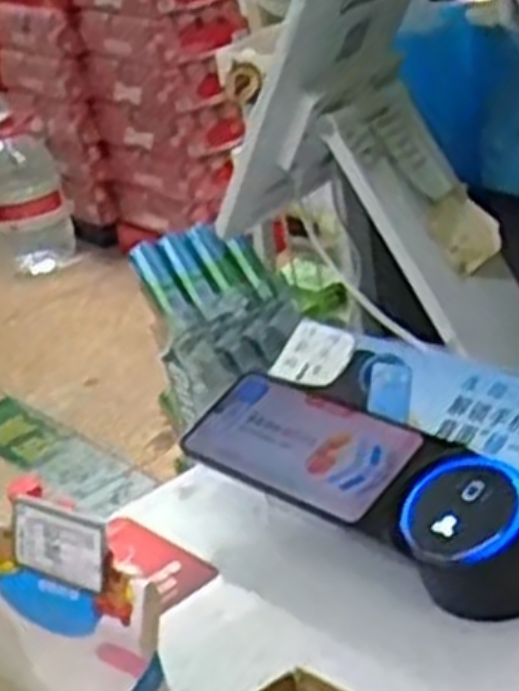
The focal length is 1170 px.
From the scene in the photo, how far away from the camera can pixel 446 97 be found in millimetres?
812

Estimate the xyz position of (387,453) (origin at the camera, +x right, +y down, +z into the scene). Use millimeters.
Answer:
(72, 61, 658)

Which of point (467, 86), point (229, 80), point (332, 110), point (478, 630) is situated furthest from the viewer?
point (229, 80)

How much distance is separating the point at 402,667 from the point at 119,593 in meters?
0.16

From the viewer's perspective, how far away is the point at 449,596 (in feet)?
2.06

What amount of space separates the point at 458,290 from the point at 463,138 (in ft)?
0.47

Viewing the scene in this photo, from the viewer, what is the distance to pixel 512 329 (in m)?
0.74

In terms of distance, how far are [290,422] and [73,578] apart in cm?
20.1

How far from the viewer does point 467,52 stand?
0.78 meters

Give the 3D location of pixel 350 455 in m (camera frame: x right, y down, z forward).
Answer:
(0.052, 0.063, 0.670)

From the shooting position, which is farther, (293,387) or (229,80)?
(229,80)

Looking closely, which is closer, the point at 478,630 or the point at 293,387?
the point at 478,630

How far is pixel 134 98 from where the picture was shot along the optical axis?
9.486 feet

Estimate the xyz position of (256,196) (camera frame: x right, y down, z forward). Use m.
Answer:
(-0.001, -0.097, 0.769)

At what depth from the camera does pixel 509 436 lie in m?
0.65

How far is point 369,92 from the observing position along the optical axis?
72.0cm

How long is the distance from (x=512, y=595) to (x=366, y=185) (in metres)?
0.26

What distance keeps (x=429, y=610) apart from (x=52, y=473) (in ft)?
5.75

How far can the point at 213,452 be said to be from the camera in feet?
2.38

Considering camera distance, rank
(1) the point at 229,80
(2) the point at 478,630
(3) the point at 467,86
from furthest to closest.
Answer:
(1) the point at 229,80
(3) the point at 467,86
(2) the point at 478,630

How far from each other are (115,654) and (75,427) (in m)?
1.96

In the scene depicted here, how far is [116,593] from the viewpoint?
535 millimetres
